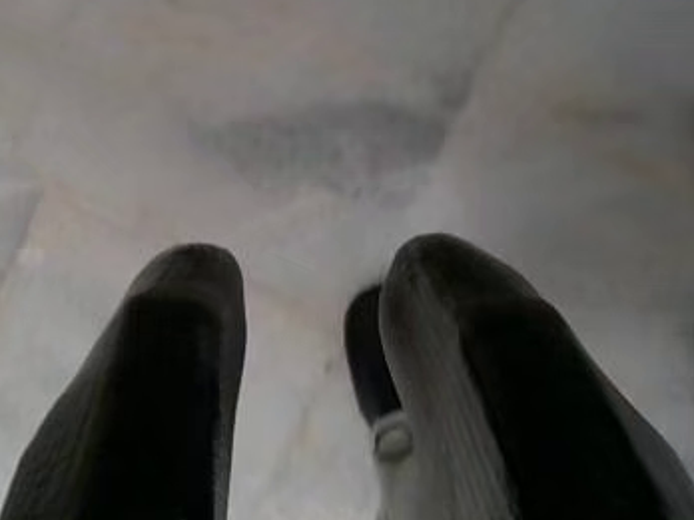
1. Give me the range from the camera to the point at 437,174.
In this image, the depth of the point at 437,174 is roughly 66.1 centimeters.
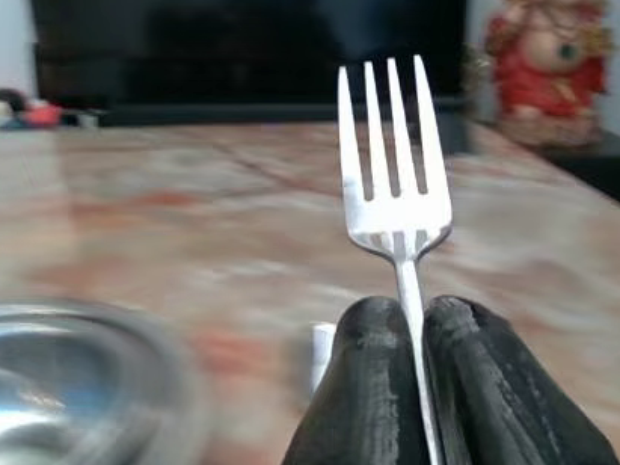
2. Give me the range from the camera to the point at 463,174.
In this image, the depth of the point at 463,174 is roughly 65.1 centimeters.
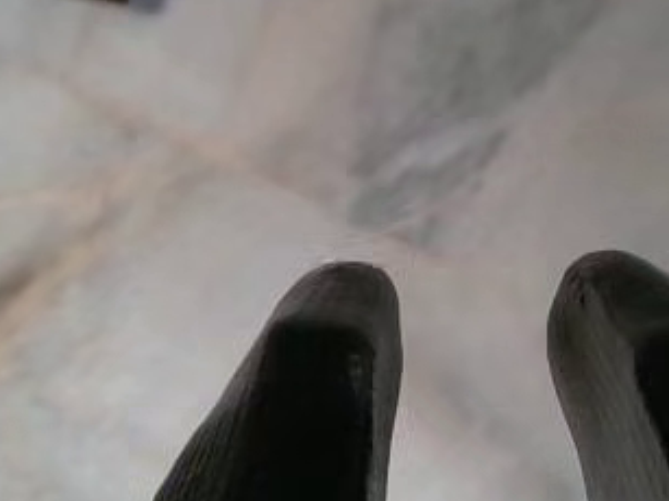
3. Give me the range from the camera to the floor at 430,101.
In this image, the depth of the floor at 430,101 is roughly 70.9 centimeters.
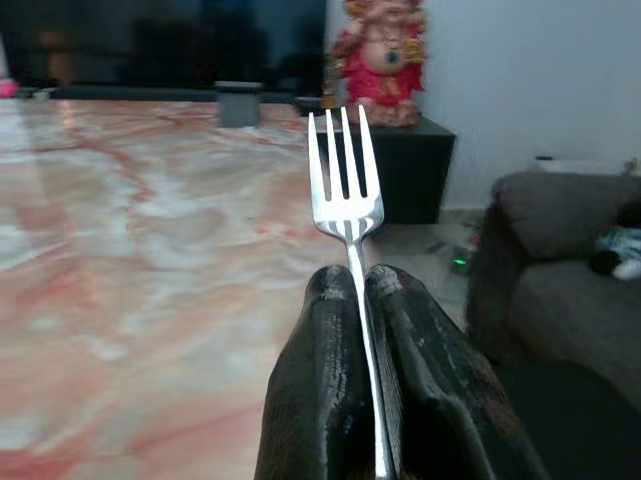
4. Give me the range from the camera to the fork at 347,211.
In this image, the depth of the fork at 347,211 is roughly 12.8 centimeters.
